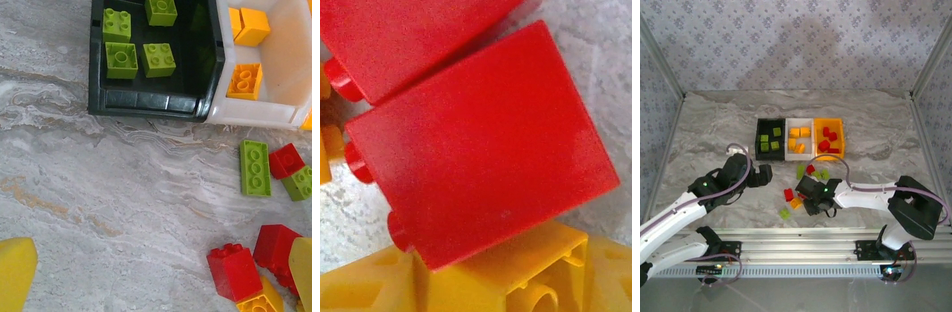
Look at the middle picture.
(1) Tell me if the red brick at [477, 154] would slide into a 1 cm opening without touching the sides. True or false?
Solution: False.
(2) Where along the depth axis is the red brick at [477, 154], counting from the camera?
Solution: 6.0 cm.
